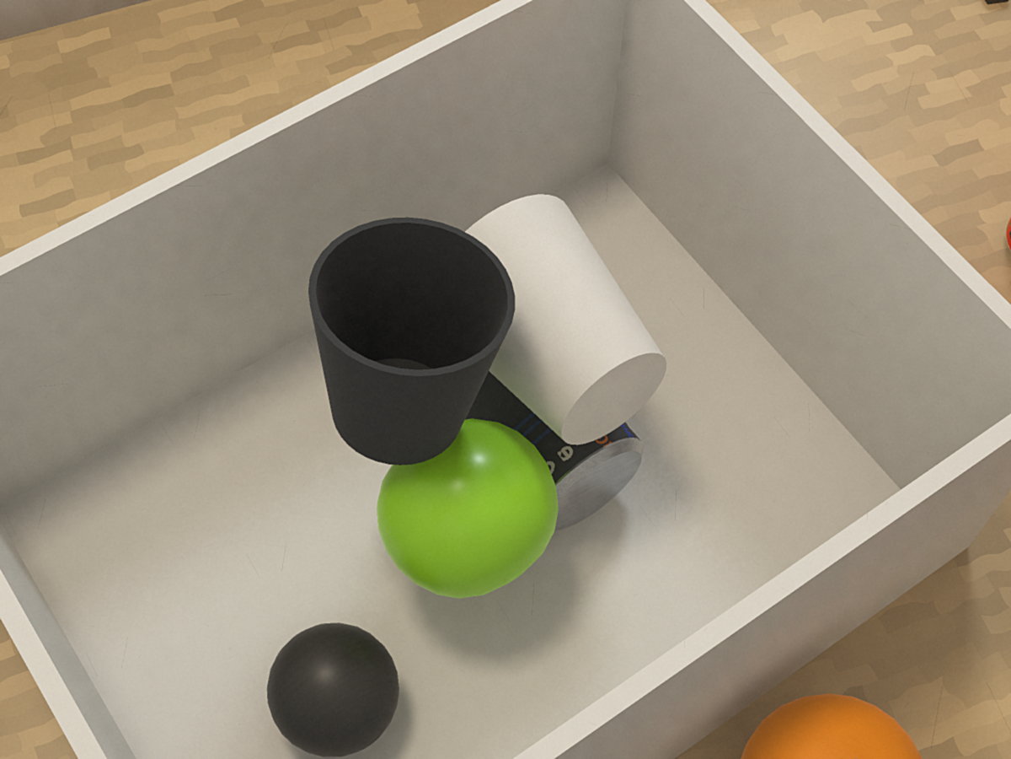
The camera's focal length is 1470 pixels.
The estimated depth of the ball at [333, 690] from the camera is 63.7 cm.
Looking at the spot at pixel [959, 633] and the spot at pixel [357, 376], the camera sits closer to the spot at pixel [357, 376].
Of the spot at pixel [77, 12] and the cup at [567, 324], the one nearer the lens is the cup at [567, 324].
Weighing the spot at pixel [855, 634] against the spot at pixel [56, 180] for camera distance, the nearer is the spot at pixel [855, 634].
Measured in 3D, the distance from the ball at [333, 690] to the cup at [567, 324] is 18.8 cm.
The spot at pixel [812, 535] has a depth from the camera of 73.6 cm.
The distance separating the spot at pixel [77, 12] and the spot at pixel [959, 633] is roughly 64.6 cm.
